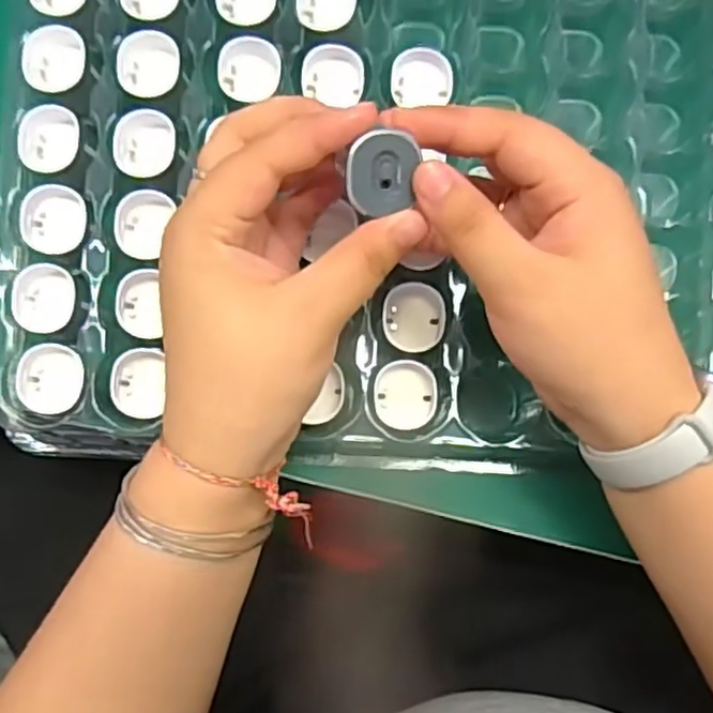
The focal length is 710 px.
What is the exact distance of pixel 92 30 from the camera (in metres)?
0.34

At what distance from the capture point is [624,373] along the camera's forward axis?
0.793 feet

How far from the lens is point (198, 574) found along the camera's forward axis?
0.933 ft

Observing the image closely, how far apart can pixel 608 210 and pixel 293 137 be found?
110 millimetres

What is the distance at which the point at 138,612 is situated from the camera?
27.4 centimetres

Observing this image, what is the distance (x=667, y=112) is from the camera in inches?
14.66

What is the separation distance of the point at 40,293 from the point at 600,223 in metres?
0.24

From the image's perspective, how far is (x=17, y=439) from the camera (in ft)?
1.14

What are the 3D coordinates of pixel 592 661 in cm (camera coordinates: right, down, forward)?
(13.5, 17.4, 37.8)

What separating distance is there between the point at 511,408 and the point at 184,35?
0.23 meters

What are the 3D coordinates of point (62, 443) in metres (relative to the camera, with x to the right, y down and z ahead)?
(-0.142, 0.046, 0.350)

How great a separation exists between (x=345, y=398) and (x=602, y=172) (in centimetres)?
13.8

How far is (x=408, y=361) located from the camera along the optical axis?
0.32 metres

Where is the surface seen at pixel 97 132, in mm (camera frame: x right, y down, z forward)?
(-114, -97, 336)

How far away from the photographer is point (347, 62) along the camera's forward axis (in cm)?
34.6

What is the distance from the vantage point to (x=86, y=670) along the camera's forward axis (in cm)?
26.8
